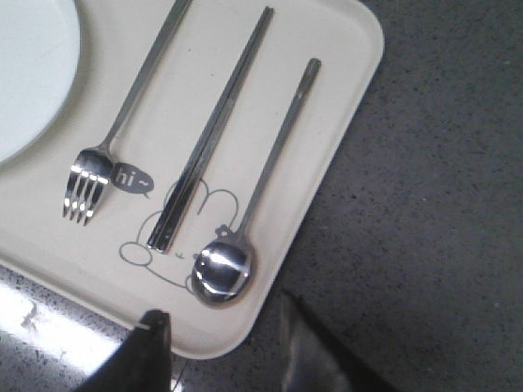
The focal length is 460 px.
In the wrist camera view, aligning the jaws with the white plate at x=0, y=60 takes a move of 0.153m left and 0.058m up.
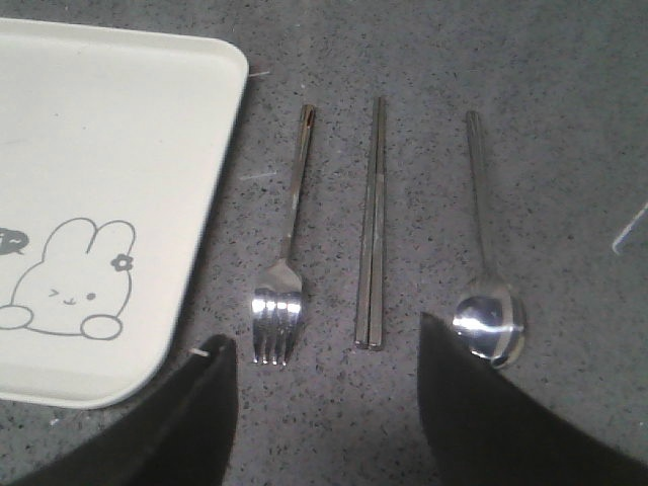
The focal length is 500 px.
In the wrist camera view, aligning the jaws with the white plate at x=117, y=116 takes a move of 0.141m left and 0.025m up.
